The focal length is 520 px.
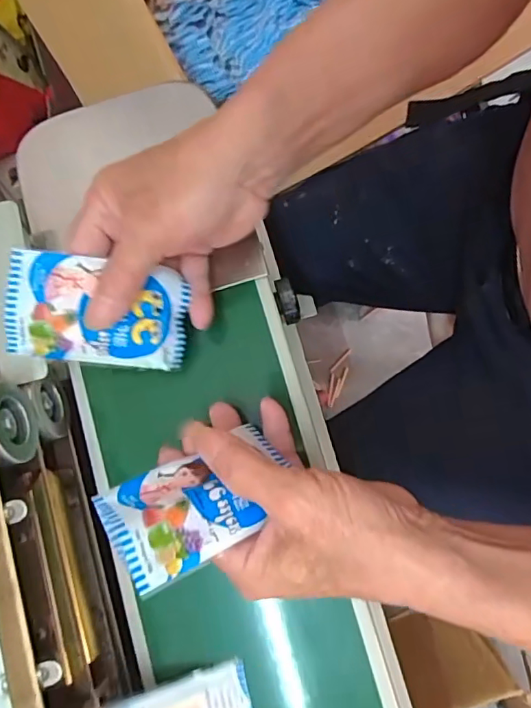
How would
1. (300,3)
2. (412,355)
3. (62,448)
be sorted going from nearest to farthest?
(62,448) < (300,3) < (412,355)

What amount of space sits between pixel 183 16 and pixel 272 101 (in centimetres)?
59.3

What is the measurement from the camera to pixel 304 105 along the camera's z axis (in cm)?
27.7

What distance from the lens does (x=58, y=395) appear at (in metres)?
0.357

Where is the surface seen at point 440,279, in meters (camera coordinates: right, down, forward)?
(0.175, -0.074, 0.515)

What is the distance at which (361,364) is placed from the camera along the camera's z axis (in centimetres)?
100.4

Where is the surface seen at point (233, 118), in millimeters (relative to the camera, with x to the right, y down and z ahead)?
(-16, -118, 259)

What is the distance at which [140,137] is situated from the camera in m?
0.393

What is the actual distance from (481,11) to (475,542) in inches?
11.30

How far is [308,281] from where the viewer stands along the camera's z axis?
54.0 centimetres

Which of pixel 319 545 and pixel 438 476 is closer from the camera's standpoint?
pixel 319 545

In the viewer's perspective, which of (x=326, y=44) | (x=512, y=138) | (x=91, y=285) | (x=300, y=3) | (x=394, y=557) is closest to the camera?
(x=394, y=557)

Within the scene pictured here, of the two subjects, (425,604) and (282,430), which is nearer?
(425,604)

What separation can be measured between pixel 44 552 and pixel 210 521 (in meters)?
0.114

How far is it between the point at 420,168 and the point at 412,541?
1.158ft

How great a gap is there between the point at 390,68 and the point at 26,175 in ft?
0.877

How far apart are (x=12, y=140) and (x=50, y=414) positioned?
2.199ft

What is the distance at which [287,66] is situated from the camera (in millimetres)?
268

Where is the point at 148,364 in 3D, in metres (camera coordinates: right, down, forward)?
(-0.073, 0.007, 0.322)

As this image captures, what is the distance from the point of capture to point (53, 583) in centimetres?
30.2

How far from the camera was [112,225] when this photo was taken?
0.982 feet

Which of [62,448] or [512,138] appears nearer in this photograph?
[62,448]

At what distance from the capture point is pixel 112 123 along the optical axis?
0.386 m
